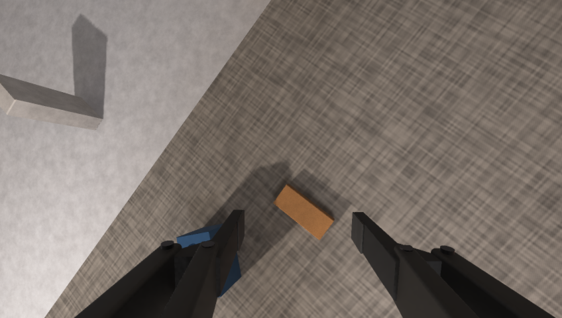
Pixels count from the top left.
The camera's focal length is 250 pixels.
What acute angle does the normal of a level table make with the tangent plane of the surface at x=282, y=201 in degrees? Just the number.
90
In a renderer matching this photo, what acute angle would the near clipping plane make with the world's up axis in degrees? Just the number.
75
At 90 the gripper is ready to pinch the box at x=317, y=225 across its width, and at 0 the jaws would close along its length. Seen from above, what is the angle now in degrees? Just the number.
35
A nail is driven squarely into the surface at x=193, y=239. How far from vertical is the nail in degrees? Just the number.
0
